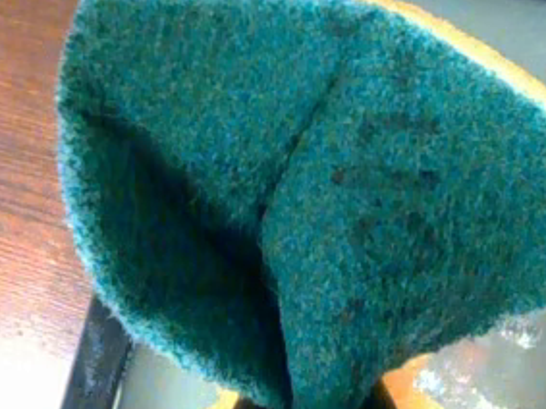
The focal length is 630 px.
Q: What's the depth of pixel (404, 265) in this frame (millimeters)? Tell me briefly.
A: Around 67 mm.
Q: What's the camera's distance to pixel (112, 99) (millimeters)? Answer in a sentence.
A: It's about 68 mm away.
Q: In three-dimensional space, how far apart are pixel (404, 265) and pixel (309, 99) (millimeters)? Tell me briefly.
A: Around 20 mm.
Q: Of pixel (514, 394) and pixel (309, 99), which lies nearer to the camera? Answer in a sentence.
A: Pixel (309, 99) is nearer the lens.
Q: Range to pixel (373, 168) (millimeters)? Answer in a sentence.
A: Pixel (373, 168) sits about 65 mm away.
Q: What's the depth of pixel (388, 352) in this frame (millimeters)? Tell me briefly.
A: Roughly 69 mm from the viewpoint.
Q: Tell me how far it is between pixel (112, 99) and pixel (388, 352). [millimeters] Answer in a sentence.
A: The distance is about 41 mm.
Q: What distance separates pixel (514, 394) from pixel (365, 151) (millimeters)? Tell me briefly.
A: Around 210 mm.
